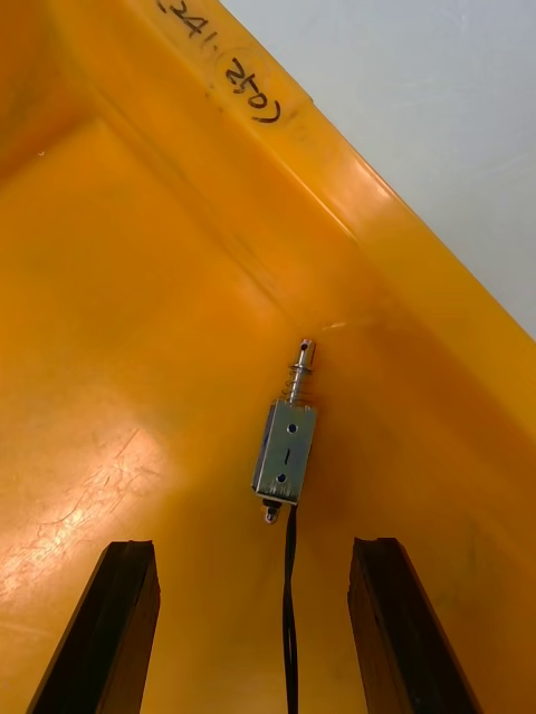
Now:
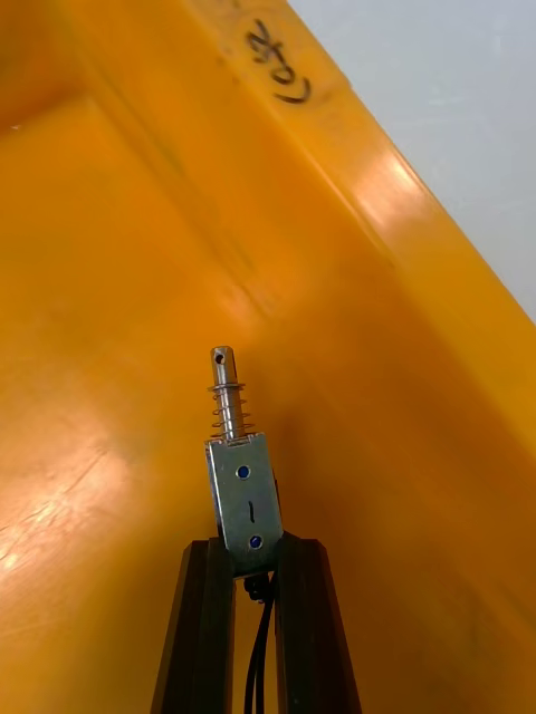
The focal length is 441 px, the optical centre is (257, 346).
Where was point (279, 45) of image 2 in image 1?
[252, 76]
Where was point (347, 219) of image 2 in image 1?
[318, 211]
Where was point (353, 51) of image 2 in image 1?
[330, 46]
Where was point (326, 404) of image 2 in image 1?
[329, 367]
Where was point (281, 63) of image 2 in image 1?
[255, 91]
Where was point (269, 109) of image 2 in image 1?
[249, 130]
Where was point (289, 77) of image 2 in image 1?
[263, 102]
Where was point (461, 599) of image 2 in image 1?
[460, 525]
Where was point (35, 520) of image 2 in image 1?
[93, 481]
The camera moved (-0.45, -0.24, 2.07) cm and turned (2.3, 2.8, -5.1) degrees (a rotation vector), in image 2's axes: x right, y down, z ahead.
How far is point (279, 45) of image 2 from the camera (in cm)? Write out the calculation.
Same point in image 1: (252, 76)
Lens distortion: small
Without the rotation = (252, 76) rotated by (-2.3, -2.8, 5.1) degrees = (254, 99)
Shift in y = 99 - 45 = 54 px
Pixels from centre = 99 - 346 = -247 px
Depth = (focal length * move down - pixels from centre * move ahead) / shift = (441 * (-0.24) - (-247) * 2.07) / 54 = (-105.84 - (-511.29)) / 54 = 405.45 / 54 = 7.5 cm
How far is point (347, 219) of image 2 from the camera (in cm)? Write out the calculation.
Same point in image 1: (318, 211)
Lens distortion: small
Without the rotation = (318, 211) rotated by (-2.3, -2.8, 5.1) degrees = (306, 236)
Shift in x = 306 - 347 = -41 px
Pixels from centre = 306 - 257 = 49 px
Depth = (focal length * move right - pixels from centre * move ahead) / shift = (441 * (-0.45) - 49 * 2.07) / (-41) = (-198.45 - 101.43) / (-41) = -299.88 / (-41) = 7.3 cm
